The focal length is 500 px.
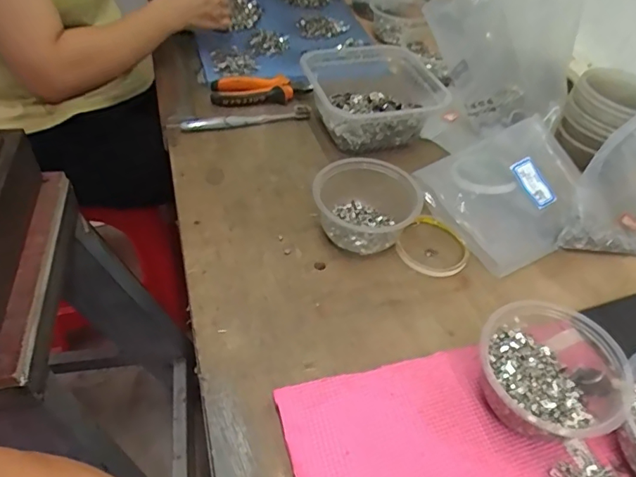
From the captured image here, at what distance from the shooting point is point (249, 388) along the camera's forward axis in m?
0.43

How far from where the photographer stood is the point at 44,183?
2.099 feet

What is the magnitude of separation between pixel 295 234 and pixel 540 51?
41.3cm

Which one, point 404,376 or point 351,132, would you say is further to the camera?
point 351,132

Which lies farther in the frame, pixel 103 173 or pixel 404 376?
pixel 103 173

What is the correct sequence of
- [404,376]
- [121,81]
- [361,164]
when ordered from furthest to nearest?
[121,81] → [361,164] → [404,376]

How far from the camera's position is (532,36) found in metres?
0.65

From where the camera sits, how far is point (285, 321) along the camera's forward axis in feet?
1.59

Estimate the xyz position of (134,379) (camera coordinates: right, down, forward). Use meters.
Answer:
(-0.430, 0.331, 1.174)

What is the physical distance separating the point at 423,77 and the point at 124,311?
60.6 cm

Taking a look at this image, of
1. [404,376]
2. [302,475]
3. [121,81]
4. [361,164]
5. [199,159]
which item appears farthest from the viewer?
[121,81]

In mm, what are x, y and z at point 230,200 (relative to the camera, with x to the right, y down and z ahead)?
(-104, -45, 595)

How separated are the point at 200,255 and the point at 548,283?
1.232 feet

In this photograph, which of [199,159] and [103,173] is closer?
[199,159]

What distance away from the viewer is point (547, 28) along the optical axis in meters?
0.65

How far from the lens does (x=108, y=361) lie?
1.02 m

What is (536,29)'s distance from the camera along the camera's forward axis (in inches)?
25.47

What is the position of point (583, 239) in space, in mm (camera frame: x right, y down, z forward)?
(300, 1, 565)

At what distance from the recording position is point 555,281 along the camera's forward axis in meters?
0.55

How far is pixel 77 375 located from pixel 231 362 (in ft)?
2.88

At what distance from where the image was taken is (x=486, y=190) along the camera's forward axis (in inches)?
23.71

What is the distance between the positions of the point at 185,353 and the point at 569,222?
76.1 centimetres

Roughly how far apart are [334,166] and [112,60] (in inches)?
17.12
